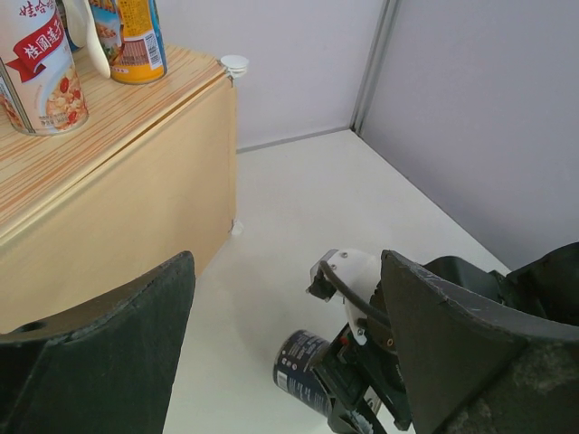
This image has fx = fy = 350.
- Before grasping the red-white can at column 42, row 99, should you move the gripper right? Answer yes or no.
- No.
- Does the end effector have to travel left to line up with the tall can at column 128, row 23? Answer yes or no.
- Yes.
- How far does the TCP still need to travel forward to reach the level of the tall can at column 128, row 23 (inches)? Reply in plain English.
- Approx. 11.5 in.
